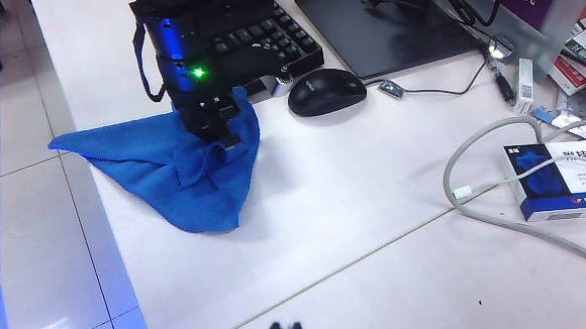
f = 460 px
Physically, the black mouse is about 0.103 m in length.
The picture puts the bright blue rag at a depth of 0.512 m.
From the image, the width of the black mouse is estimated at 0.058 m.
